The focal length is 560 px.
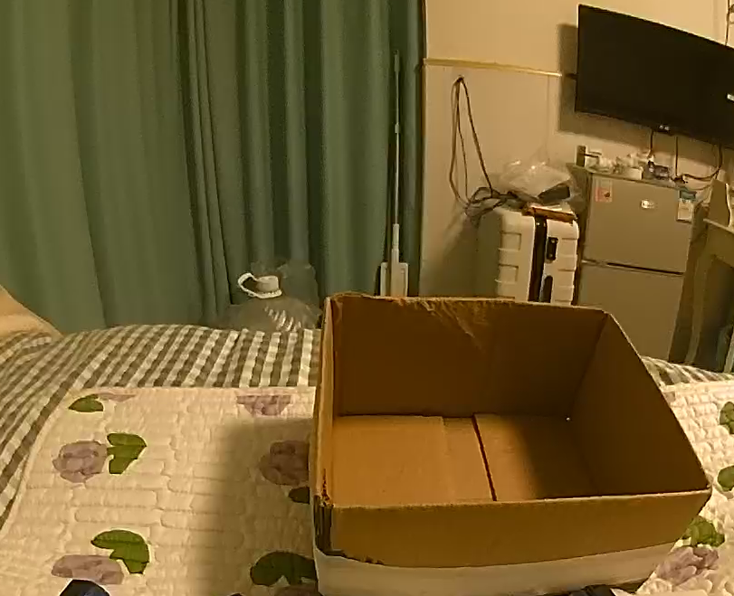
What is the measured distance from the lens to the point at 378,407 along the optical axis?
1.402ft

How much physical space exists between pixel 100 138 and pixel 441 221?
1.268 meters

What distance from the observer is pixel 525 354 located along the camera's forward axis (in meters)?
0.415

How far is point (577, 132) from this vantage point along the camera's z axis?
1.967 metres

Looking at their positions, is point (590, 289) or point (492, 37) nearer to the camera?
point (590, 289)

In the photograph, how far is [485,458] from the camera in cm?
40.2

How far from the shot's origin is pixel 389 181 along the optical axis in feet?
7.217

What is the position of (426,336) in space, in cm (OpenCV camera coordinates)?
(4.3, 2.7, 39.7)

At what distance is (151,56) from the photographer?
1.760 meters

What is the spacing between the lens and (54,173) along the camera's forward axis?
1260 mm

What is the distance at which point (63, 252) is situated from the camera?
4.308ft

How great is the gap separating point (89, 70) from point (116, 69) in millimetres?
161

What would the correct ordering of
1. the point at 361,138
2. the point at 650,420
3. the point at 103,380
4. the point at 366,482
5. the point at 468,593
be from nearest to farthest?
1. the point at 468,593
2. the point at 650,420
3. the point at 366,482
4. the point at 103,380
5. the point at 361,138

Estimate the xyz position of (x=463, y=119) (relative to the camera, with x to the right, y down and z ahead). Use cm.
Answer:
(36.4, -68.9, 202.8)

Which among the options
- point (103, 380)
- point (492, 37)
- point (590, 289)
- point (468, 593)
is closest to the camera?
point (468, 593)

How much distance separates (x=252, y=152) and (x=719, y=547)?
2110 millimetres

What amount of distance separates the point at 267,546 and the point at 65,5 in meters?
1.513

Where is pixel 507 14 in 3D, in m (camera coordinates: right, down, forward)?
(0.531, -1.113, 1.891)

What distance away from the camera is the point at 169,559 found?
0.994 ft

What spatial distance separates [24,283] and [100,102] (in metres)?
0.599

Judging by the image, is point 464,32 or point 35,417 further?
point 464,32

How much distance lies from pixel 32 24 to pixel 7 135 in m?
0.303
